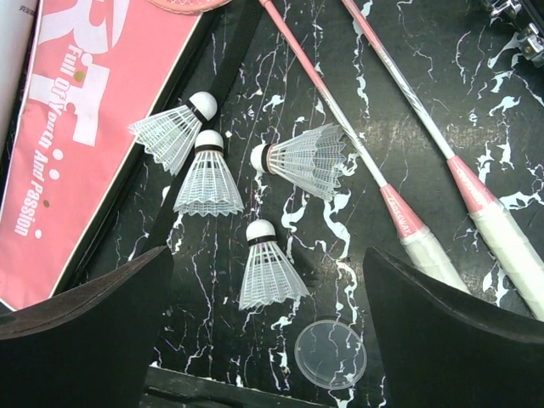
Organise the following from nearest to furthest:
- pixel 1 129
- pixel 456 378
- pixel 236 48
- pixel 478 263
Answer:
pixel 456 378, pixel 478 263, pixel 236 48, pixel 1 129

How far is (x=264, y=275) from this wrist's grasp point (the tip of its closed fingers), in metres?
0.163

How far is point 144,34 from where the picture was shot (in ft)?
1.178

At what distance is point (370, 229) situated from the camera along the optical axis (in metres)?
0.325

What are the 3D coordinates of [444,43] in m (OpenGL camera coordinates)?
(0.140, 0.130, -0.297)

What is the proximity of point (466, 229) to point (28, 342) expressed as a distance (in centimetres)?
31.6

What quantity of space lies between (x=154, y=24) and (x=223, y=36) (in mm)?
70

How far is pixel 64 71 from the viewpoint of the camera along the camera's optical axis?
15.02 inches

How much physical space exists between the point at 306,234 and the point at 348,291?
0.065m

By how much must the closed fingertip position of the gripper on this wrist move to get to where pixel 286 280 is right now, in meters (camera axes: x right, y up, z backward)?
(0.014, -0.043, -0.158)

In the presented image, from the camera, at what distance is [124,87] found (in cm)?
36.8

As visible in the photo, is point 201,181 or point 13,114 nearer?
point 201,181

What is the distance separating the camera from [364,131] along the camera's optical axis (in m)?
0.320

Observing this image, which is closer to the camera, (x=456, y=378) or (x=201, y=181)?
(x=456, y=378)

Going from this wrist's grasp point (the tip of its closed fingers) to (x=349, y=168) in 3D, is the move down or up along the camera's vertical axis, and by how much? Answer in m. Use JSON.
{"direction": "up", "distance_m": 0.053}

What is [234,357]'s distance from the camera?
0.375 metres

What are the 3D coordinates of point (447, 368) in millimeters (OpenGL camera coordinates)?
(39, -36, -80)

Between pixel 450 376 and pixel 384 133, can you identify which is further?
pixel 384 133

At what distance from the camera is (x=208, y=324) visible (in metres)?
0.379

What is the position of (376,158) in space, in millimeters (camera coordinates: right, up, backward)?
(91, 39, -319)

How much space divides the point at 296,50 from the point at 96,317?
274mm

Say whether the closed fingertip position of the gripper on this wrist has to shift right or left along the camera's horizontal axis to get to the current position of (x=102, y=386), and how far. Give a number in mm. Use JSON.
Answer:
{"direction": "left", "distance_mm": 40}

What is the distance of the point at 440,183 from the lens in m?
0.306

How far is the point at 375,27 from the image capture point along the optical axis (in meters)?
0.311

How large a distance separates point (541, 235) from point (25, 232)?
1.696 feet

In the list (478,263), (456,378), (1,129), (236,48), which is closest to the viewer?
(456,378)

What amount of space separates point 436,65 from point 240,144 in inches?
7.19
